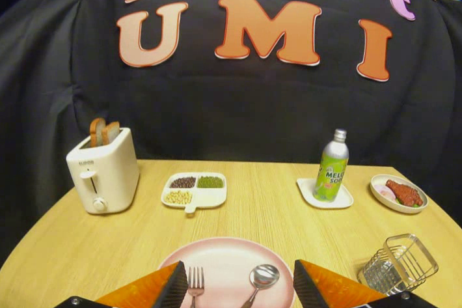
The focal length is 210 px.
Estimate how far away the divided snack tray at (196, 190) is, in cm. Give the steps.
Actual span: about 15.5 cm
Opposite edges: (162, 192), (226, 192)
Span in the image = 226 - 162 = 64 px
Distance = focal length * actual span / span in the image = 210 * 15.5 / 64 = 50.9 cm
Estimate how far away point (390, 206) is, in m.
0.438
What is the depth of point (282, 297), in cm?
25.0
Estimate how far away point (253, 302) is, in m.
0.246
